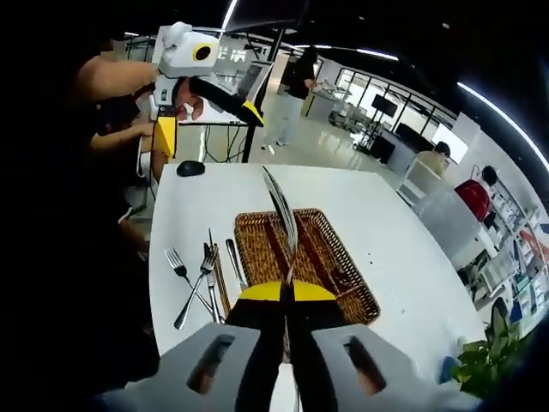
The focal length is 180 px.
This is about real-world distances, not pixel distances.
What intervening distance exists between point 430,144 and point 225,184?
555.9 centimetres

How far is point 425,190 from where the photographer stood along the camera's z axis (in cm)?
161.8

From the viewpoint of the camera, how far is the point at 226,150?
7.596ft

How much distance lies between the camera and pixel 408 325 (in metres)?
0.34

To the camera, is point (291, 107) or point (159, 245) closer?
point (159, 245)

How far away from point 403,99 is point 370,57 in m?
1.75

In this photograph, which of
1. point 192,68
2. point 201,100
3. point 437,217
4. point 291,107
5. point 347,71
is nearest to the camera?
point 192,68

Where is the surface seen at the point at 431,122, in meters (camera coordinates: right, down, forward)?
(4.573, -2.458, 3.869)

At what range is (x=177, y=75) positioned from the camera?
0.562 ft

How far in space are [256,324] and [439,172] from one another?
2366mm

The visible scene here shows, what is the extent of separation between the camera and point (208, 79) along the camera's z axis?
21.4cm

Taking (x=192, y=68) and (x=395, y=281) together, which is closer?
(x=192, y=68)

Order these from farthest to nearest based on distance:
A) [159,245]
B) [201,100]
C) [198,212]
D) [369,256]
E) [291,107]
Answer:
1. [291,107]
2. [369,256]
3. [198,212]
4. [159,245]
5. [201,100]

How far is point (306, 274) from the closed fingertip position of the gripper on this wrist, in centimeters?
30.9

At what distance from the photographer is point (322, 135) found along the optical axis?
4.13 metres

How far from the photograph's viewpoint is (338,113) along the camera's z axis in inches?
203.17

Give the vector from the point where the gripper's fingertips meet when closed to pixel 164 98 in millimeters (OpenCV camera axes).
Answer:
(-156, -179, 28)

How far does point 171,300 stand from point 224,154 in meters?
2.19

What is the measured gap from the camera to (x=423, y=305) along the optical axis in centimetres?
40.8

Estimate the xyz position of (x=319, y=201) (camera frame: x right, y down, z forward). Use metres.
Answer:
(0.127, 0.002, 0.654)

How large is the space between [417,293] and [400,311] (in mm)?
134

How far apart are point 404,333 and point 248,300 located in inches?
21.33

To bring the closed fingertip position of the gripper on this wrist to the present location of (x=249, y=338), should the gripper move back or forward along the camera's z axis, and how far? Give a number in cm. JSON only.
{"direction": "back", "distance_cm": 7.4}

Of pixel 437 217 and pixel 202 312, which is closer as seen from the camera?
pixel 202 312

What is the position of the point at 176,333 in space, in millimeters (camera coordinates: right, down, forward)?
(-203, 248, 222)

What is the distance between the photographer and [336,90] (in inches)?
183.39

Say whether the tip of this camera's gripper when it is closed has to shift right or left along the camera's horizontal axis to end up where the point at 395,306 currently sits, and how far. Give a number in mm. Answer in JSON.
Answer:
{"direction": "right", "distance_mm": 313}
